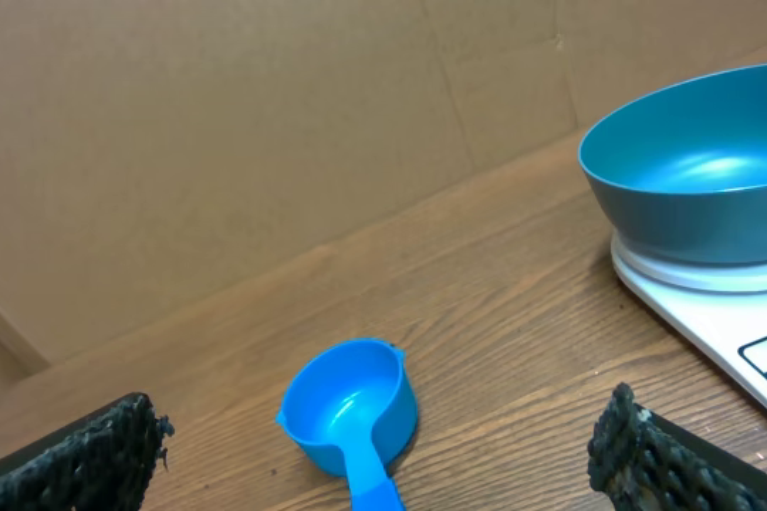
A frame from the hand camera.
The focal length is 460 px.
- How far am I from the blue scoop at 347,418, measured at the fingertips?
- Something like 250 millimeters.
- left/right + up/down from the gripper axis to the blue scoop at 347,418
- Go 27 millimeters to the left and 177 millimeters down.
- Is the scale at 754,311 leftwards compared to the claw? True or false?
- False
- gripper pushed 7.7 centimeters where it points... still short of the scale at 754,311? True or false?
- True
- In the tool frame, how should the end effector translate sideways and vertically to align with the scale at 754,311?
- Aligning the claw with the scale at 754,311 in the gripper's frame takes 205 millimeters to the right and 67 millimeters down.
